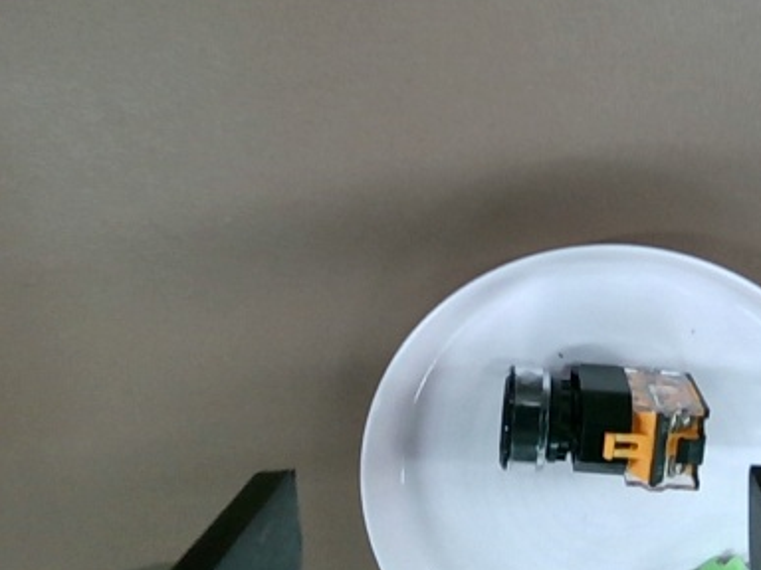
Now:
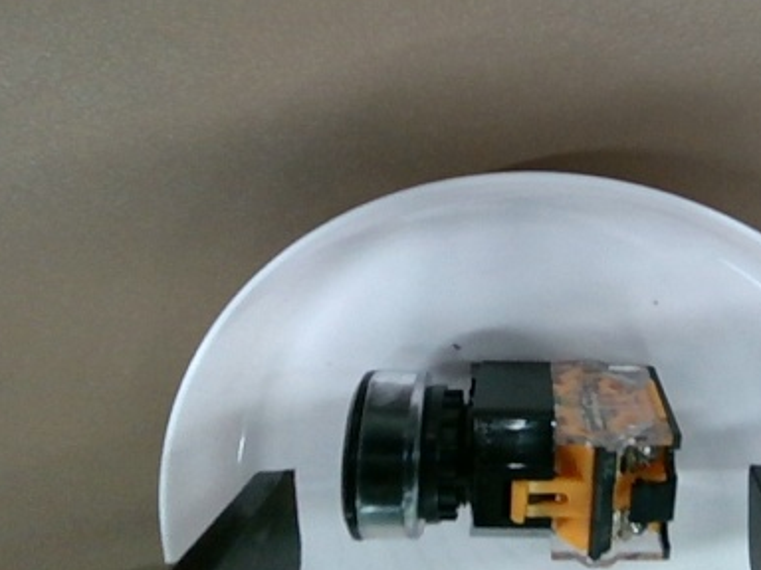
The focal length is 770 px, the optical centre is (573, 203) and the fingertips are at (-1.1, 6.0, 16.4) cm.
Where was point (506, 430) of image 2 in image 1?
[602, 402]
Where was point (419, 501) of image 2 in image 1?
[547, 445]
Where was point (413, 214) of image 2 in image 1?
[539, 268]
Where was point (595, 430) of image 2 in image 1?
[656, 405]
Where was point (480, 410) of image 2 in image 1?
[584, 391]
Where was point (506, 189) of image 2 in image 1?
[602, 254]
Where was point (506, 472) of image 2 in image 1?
[602, 427]
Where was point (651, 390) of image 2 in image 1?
[689, 386]
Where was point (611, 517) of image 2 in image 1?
[664, 460]
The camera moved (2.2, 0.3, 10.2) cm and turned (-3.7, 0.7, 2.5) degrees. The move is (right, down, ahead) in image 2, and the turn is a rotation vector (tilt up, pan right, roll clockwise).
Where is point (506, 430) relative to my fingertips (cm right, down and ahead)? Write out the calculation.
Match in image 1: (602, 402)
Lens distortion: small
Corrected for the turn = (602, 402) rotated by (3.7, -0.7, -2.5) degrees = (600, 348)
Disparity in x = 600 - 506 = 94 px
Pixels from centre = 600 - 573 = 27 px
Depth = (focal length * move right - pixels from centre * move ahead) / disparity = (770 * 2.2 - 27 * 10.2) / 94 = (1694 - 275.4) / 94 = 1418.6 / 94 = 15.1 cm
Right of the camera = (x - centre x) * depth / focal length = (506 - 573) * 15.1 / 770 = -1.3 cm
Down from the camera = (y - centre y) * depth / focal length = (430 - 203) * 15.1 / 770 = 4.5 cm
From the fingertips = (right, down, depth) - fingertips = (-1.3, 4.5, 15.1) - (-1.1, 6.0, 16.4) = (-0.2, -1.5, -1.3) cm
Is that point where the fingertips would close? maybe
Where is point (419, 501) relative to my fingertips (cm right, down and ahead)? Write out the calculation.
Match in image 1: (547, 445)
Lens distortion: small
Corrected for the turn = (547, 445) rotated by (3.7, -0.7, -2.5) degrees = (547, 393)
Disparity in x = 547 - 419 = 128 px
Pixels from centre = 547 - 573 = -26 px
Depth = (focal length * move right - pixels from centre * move ahead) / disparity = (770 * 2.2 - (-26) * 10.2) / 128 = (1694 - (-265.2)) / 128 = 1959.2 / 128 = 15.3 cm
Right of the camera = (x - centre x) * depth / focal length = (419 - 573) * 15.3 / 770 = -3.1 cm
Down from the camera = (y - centre y) * depth / focal length = (501 - 203) * 15.3 / 770 = 5.9 cm
From the fingertips = (right, down, depth) - fingertips = (-3.1, 5.9, 15.3) - (-1.1, 6.0, 16.4) = (-2.0, -0.1, -1.1) cm
Is that point where the fingertips would close? maybe
